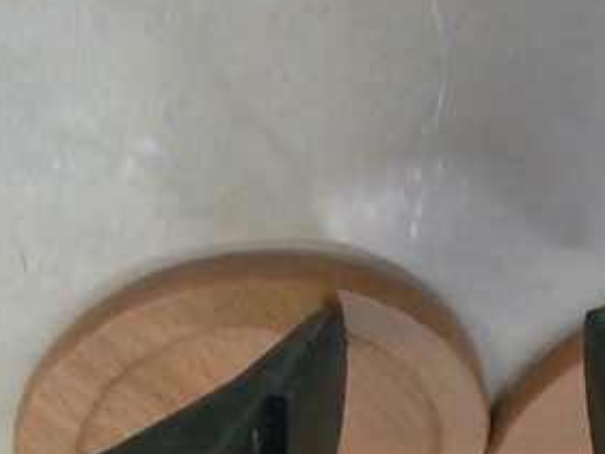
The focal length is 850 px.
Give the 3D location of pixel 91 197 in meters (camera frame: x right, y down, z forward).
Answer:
(-0.033, -0.005, 0.145)

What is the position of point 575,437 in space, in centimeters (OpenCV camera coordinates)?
(5.8, 4.5, 17.5)

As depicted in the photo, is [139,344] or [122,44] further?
[139,344]

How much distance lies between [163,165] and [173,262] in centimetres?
1.9

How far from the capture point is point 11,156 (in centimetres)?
14.1

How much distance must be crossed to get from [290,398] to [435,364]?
0.066 m

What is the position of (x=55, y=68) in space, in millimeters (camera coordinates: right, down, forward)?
(-35, -23, 133)

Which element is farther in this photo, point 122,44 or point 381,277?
point 381,277

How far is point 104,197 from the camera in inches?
5.73

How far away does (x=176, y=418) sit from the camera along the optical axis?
100 millimetres

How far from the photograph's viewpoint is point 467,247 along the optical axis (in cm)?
15.4

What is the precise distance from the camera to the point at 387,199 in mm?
147

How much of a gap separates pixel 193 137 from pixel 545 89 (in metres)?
0.058

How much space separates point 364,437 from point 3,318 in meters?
0.071

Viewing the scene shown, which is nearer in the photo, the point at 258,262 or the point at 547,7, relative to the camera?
the point at 547,7

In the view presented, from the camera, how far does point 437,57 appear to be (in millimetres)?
133

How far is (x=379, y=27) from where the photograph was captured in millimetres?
131

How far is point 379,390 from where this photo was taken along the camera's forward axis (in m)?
0.167

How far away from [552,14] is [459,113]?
2.2cm

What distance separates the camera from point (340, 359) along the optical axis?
0.141m

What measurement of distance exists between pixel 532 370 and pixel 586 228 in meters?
0.035
